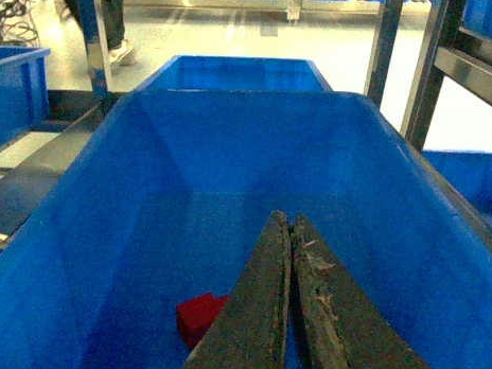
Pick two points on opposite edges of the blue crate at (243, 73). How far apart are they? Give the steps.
Physical size ≈ 33.3 cm
Endpoints: (156, 73), (320, 74)
Apparent size = √((320 − 156)² + (74 − 73)²) = 164 px
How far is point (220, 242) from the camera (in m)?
0.550
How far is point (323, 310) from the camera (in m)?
0.070
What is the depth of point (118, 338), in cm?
40.9
